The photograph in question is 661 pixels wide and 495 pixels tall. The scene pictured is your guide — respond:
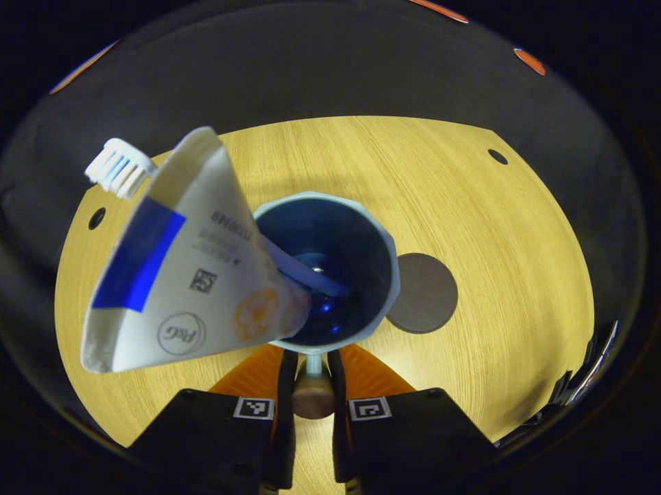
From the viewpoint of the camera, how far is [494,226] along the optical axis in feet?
1.070

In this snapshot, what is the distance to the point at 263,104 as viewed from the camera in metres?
0.302

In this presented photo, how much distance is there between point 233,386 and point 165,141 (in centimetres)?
48.0

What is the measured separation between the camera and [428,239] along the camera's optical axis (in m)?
0.289

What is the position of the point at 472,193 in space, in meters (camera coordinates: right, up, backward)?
(0.281, 0.122, -0.357)

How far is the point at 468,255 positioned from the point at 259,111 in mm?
445

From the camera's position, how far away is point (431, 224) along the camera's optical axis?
30.3cm

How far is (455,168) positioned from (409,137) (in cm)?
12.1

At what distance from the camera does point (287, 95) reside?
0.962 ft

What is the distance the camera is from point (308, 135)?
1.182ft

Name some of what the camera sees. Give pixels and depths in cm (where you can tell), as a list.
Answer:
- wooden table [491, 227]: 32.5 cm
- dark round coaster [428, 293]
- pale blue cup [384, 234]
- white toothbrush [118, 167]
- white toothpaste tube [182, 275]

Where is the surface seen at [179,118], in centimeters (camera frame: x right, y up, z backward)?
(-26.4, 27.3, -26.1)

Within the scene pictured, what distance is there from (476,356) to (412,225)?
22.8 cm

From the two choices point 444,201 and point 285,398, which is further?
point 444,201

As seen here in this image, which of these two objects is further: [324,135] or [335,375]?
[324,135]

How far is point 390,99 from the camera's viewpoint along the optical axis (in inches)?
12.99

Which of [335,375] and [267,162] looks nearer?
[335,375]

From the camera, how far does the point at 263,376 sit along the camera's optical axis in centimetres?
8.1
